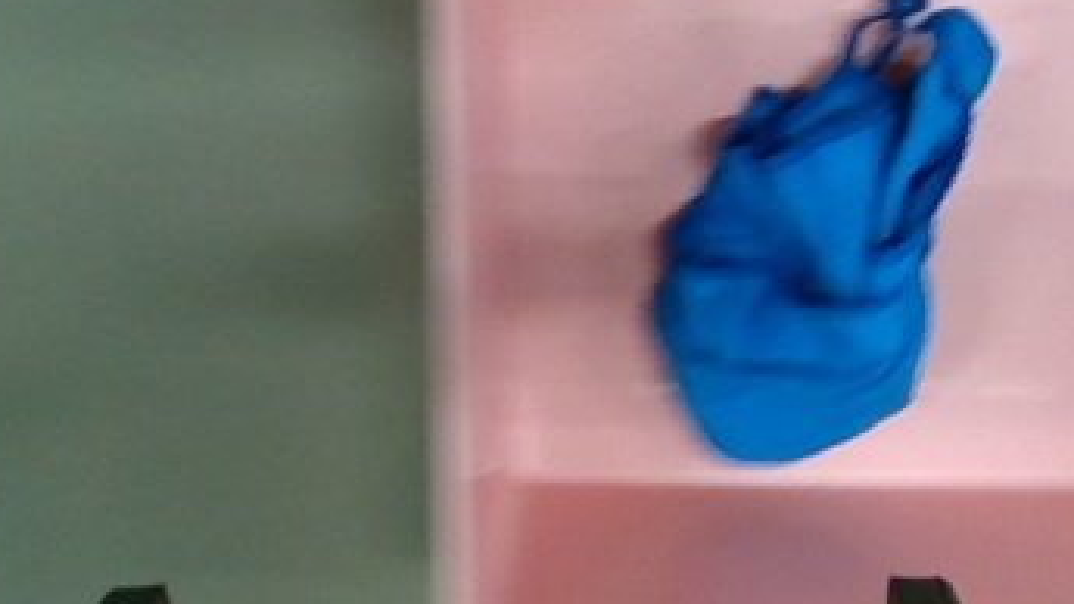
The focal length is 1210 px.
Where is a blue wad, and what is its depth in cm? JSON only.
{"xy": [795, 284], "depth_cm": 38.8}
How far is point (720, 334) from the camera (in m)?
0.40
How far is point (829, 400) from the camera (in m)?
0.41
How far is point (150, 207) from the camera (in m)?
0.41
